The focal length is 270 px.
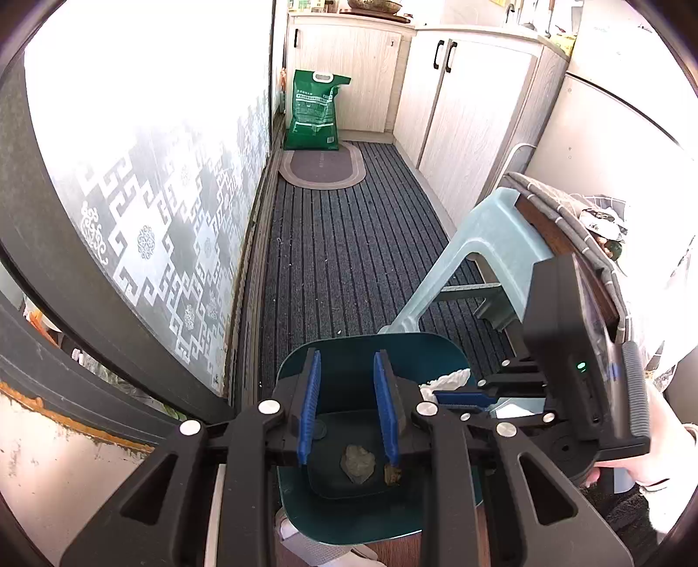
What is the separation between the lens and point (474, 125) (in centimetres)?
61.5

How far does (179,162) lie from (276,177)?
32.26 inches

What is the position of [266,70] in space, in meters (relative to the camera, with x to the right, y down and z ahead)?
(-0.251, -0.688, 0.609)

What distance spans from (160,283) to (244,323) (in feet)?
0.99

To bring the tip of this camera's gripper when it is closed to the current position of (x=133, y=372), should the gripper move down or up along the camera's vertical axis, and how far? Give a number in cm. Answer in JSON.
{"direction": "down", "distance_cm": 2.6}

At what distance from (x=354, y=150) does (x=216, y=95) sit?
107.0 cm

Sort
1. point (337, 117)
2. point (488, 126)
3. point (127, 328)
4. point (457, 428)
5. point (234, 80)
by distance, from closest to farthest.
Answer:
point (457, 428)
point (127, 328)
point (234, 80)
point (488, 126)
point (337, 117)

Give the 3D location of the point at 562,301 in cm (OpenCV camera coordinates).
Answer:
(9.0, 0.5, 8.6)

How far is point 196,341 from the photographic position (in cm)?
28.5

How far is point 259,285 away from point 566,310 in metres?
0.63

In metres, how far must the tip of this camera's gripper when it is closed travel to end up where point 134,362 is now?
0.16

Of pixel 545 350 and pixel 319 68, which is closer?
pixel 545 350

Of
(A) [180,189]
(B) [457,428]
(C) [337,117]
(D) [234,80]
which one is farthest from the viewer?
(C) [337,117]

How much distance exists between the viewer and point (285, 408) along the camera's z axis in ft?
0.26

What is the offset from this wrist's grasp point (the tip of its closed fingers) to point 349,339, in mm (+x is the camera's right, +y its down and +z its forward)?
(4, 23, 168)

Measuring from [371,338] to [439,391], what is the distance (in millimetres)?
113

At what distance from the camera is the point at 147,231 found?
178 mm

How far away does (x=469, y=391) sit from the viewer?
0.604 ft

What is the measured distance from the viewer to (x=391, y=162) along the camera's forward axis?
46.86 inches

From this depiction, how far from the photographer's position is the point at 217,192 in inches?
14.03

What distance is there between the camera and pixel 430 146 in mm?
905

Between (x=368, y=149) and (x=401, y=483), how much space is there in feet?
4.57

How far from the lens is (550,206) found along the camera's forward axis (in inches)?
7.66

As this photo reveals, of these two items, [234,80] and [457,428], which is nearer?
[457,428]

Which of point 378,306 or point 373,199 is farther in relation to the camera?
point 373,199

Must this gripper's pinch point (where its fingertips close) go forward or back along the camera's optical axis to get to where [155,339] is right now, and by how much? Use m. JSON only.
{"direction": "forward", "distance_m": 0.053}

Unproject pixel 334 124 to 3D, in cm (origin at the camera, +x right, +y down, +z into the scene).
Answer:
(-5.8, -79.9, 112.4)
